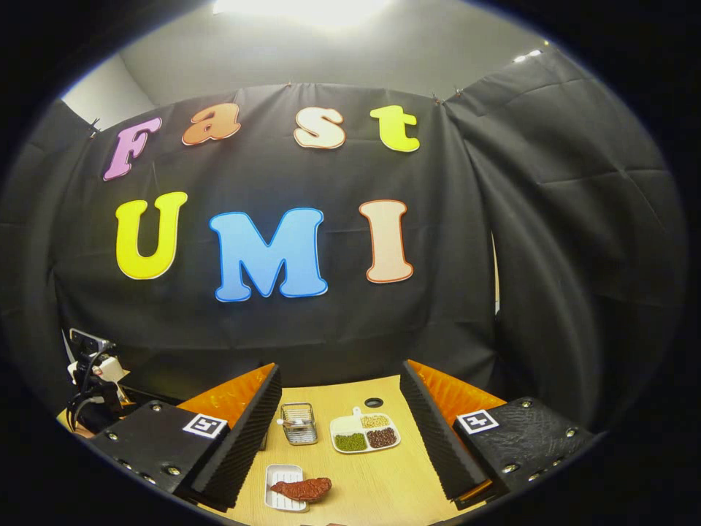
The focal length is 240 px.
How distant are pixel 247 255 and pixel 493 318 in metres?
0.852

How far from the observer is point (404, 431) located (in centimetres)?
40.7

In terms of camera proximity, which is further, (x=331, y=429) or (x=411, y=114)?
(x=411, y=114)

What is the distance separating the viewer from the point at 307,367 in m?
0.653

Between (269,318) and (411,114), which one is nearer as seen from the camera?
(269,318)

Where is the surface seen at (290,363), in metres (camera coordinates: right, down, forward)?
(-0.180, 0.350, 0.642)

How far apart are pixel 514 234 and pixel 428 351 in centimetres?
52.4

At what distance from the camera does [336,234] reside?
0.692 m

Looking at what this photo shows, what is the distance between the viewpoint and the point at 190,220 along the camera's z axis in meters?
0.583

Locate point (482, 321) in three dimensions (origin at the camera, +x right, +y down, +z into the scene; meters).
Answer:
(0.471, 0.229, 0.714)

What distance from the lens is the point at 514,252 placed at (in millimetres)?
576

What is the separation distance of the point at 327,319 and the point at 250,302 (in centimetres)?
23.7

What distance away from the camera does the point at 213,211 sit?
604 mm

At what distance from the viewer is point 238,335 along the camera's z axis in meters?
0.610

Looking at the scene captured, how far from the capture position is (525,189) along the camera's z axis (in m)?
0.530

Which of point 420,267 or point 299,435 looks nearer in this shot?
point 299,435

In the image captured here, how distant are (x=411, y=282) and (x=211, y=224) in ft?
2.158
